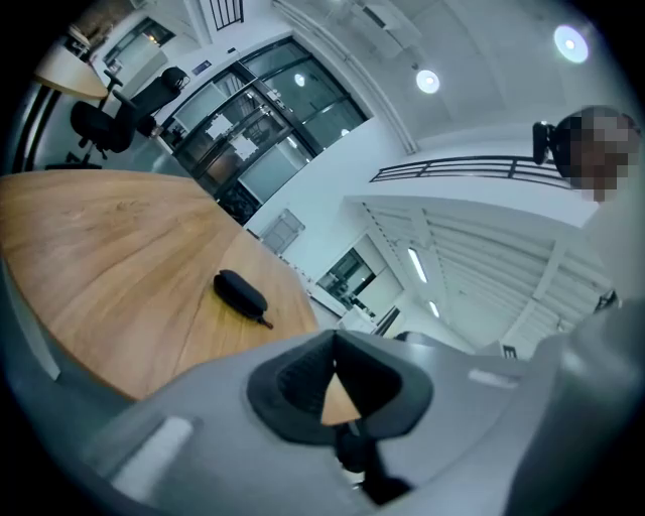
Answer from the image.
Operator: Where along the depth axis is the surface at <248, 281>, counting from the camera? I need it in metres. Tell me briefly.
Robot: That's 0.50m.
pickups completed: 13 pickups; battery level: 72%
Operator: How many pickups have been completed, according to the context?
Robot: 13 pickups have been completed.
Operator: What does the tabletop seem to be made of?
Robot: The tabletop seems to be made of wood.
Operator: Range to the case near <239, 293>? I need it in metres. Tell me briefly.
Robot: That's 0.34m.
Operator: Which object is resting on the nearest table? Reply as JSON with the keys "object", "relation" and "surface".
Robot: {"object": "black case", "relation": "on", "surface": "wooden table"}
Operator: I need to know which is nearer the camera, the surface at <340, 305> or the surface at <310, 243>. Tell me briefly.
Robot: I'd say the surface at <310, 243>.
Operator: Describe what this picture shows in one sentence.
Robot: A wide-angle view from a gripper shows a wooden table with a black case on it, in a bright white room with an office chair, large dark-framed windows and a person at the right edge.
